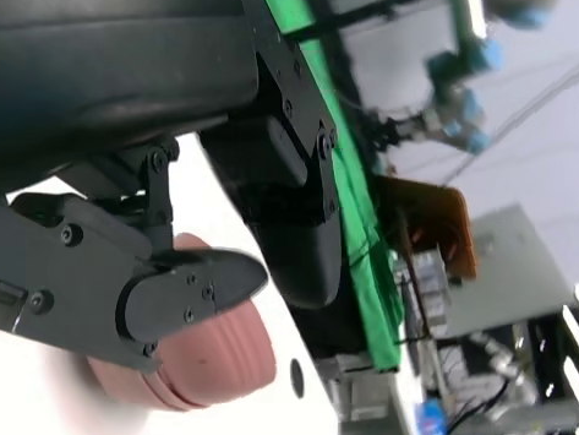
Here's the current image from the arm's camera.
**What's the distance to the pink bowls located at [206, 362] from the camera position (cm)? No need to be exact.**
28

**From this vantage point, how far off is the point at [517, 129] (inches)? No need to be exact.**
84

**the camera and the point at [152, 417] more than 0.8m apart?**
No

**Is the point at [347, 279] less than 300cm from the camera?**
Yes

